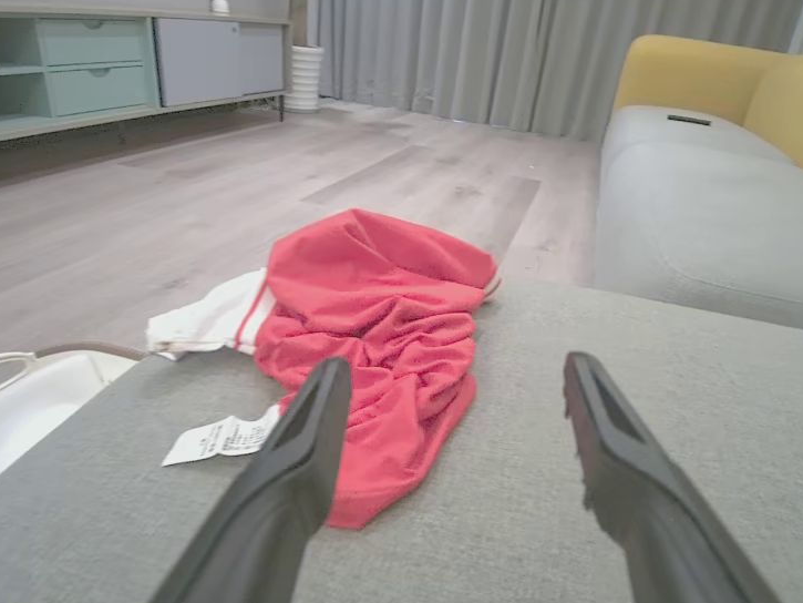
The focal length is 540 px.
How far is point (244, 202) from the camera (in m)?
1.750
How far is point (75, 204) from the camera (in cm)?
156.8
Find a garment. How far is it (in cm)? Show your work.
Pixel: (378, 344)
Edges: (253, 352), (474, 390)
Size in the image = √((474 − 253)² + (390 − 352)²) = 224 px
Real size ≈ 13.8 cm
Depth = focal length × real size ÷ size in the image = 540 × 13.8 ÷ 224 = 33.3 cm
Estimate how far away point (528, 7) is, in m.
3.446
